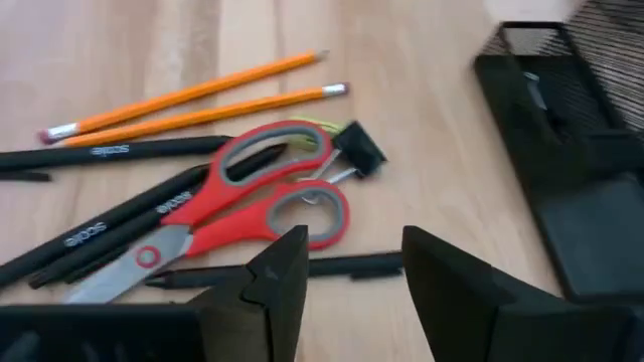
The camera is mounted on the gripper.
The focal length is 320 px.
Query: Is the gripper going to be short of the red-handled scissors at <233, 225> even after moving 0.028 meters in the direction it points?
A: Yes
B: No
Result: A
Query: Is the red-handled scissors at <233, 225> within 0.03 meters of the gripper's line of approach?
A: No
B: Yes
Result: A
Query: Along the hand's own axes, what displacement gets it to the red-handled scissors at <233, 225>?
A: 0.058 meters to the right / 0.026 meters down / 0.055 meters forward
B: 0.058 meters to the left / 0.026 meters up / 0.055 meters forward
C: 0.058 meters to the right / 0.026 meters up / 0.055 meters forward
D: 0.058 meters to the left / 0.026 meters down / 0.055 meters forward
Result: D
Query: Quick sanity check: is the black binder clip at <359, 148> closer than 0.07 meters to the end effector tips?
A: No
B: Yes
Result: A
